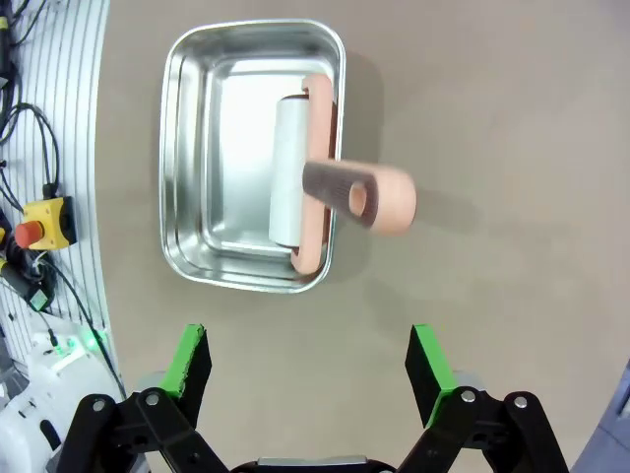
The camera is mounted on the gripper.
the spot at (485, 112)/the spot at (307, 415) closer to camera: The spot at (485, 112)
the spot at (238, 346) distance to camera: 329 millimeters
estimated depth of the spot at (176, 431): 81 millimeters
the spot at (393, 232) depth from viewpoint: 124 millimeters
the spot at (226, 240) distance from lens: 301 millimeters
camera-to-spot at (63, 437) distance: 416 millimeters
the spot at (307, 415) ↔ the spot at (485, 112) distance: 328 millimeters
